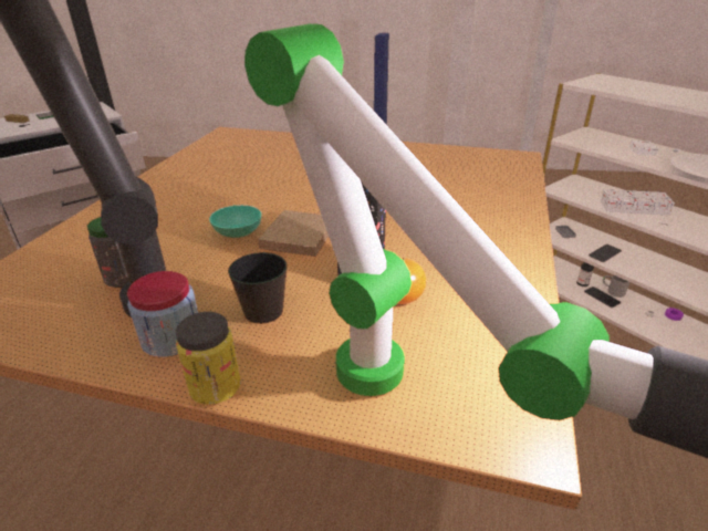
**how far is it the bowl at (235, 220) to the jar at (160, 310)**
41.7 centimetres.

**what is the distance from camera to the box at (295, 233) minus the distance to the jar at (160, 310)**
30.8 centimetres.

**camera to the bowl at (235, 220) distance pls**
106.7 centimetres.

**Based on this photo, what's the distance between the box at (295, 233) and the surface at (601, 284)?**
190.4 centimetres.

**Can you measure the surface at (648, 298) to the surface at (306, 237)?**
198.9 centimetres.

**Which is nearer to us in this shot, the surface at (685, 409) or the surface at (279, 342)?**
The surface at (685, 409).

**Work out how far the surface at (648, 298) is from the camera's viewpoint.**
230.5 centimetres.

**How far into the scene is the surface at (167, 259), counting from the camera?**
95.5 centimetres.

